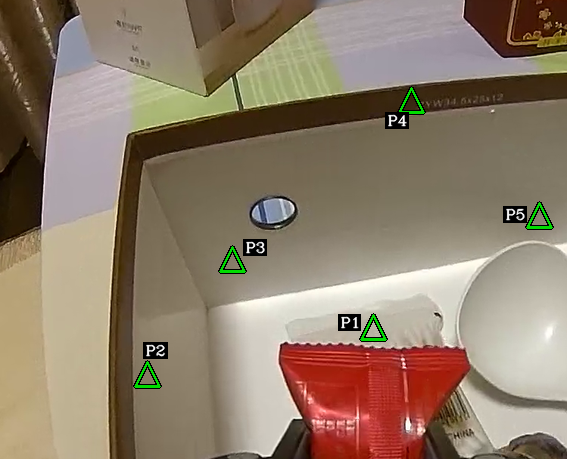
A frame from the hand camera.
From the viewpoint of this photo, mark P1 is 0.262m away.
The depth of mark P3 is 0.258m.
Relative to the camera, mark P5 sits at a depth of 0.260m.
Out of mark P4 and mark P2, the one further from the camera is mark P4.
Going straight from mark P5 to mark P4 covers 0.105m.
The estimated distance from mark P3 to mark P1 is 0.074m.
